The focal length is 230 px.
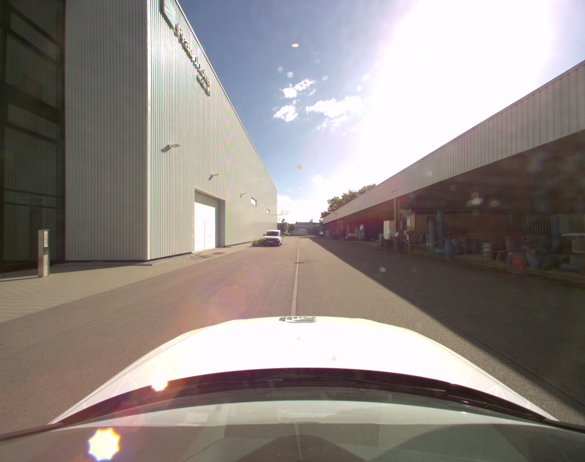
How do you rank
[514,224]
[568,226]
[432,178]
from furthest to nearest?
1. [514,224]
2. [432,178]
3. [568,226]

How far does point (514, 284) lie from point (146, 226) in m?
13.3

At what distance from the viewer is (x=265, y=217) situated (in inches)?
1847

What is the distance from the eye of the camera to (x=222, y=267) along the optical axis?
9.74m

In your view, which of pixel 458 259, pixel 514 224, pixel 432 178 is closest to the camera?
pixel 458 259

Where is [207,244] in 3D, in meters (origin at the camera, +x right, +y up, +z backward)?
(-7.00, -1.11, -18.78)

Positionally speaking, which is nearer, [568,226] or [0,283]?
[0,283]

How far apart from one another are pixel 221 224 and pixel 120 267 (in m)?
12.1

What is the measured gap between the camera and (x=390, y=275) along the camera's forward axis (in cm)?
740

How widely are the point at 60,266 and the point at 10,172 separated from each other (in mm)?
5238

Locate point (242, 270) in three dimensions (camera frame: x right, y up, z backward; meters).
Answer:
(-2.02, -1.55, -9.17)

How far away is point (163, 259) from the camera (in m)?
11.8

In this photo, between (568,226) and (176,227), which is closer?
(568,226)

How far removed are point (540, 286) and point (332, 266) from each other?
6.12m

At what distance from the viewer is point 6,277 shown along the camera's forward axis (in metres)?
7.44

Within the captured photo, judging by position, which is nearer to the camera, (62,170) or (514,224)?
(62,170)

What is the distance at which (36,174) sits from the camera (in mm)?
10598

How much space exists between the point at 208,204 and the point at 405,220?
17.2 metres

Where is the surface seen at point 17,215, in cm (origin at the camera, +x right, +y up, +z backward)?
(-1273, 69, -1062)

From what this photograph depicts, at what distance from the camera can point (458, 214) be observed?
18031 mm

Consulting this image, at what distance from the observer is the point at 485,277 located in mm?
6732

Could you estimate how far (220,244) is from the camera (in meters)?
21.4

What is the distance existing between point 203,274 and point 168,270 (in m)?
1.68
